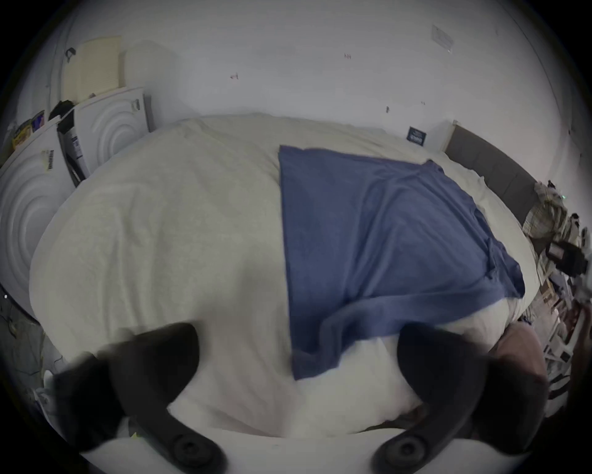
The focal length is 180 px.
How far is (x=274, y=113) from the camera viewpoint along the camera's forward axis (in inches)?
34.87

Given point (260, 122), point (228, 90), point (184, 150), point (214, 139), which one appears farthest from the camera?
point (228, 90)

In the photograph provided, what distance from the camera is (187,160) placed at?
0.339 metres

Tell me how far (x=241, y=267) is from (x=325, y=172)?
25.9cm

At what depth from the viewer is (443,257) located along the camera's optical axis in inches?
8.99

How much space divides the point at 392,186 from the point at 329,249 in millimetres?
249

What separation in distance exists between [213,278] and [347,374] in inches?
6.66

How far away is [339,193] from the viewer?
0.981 feet

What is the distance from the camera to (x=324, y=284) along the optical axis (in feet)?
0.613

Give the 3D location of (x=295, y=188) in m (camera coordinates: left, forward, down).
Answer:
(0.001, 0.291, -0.084)

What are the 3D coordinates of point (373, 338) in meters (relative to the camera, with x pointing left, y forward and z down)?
(-0.079, 0.150, 0.103)

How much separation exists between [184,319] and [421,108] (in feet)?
5.107

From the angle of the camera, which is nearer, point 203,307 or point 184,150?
point 203,307

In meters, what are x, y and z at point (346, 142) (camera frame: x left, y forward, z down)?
(-0.173, 0.538, -0.333)

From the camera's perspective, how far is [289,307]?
6.61 inches

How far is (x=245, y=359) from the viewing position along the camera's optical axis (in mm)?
131

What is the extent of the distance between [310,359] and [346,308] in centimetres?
6.4

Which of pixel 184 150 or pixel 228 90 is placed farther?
pixel 228 90

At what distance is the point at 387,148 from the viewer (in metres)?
0.585

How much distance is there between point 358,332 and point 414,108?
1.416 m

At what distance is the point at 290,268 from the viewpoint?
0.197 m

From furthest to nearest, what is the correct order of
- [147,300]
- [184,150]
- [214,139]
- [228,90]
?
[228,90] > [214,139] > [184,150] > [147,300]

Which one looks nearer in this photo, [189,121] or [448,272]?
[448,272]
